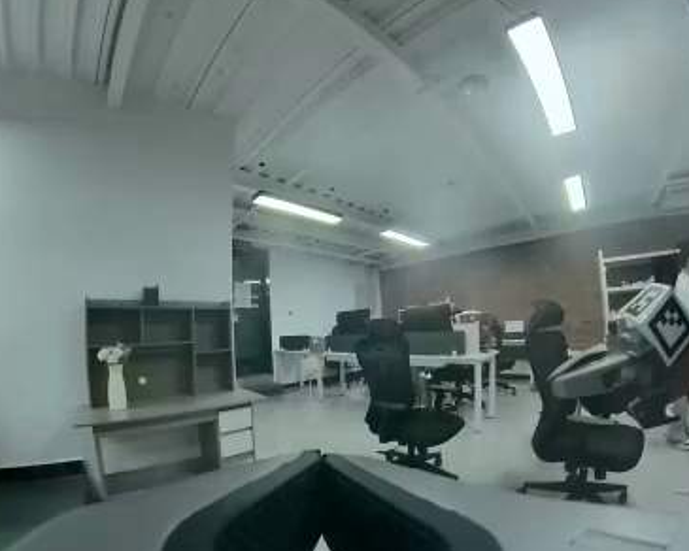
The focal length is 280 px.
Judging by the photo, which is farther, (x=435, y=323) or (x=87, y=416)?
(x=435, y=323)

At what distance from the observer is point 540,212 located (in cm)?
398.2

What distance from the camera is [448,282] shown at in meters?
5.112

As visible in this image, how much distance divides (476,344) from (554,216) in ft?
10.717

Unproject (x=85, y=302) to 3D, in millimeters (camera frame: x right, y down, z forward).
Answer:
(-1239, 91, 1049)

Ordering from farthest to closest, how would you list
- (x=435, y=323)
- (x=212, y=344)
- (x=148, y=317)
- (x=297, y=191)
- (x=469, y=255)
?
(x=469, y=255), (x=297, y=191), (x=435, y=323), (x=212, y=344), (x=148, y=317)

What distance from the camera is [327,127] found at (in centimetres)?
234.2

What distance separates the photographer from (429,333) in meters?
2.582

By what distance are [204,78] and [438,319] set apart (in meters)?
2.725

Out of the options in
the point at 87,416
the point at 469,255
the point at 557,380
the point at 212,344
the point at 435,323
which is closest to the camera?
the point at 557,380

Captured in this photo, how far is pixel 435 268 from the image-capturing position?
5301 mm

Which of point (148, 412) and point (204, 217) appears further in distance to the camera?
point (204, 217)

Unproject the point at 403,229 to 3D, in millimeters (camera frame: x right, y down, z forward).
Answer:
(918, -735, 4475)

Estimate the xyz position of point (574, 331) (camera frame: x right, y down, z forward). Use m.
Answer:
(3.569, 0.737, 3.721)

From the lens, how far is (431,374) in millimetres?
2932

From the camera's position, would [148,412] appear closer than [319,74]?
Yes

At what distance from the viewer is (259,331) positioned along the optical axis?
164.47 inches

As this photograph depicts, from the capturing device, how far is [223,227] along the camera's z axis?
5.831 feet

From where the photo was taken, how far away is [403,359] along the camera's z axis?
1.812 metres

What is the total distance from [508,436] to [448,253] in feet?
12.154

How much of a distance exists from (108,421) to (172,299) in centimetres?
77.0

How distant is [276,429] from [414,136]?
3.053 meters

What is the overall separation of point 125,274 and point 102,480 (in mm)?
1047
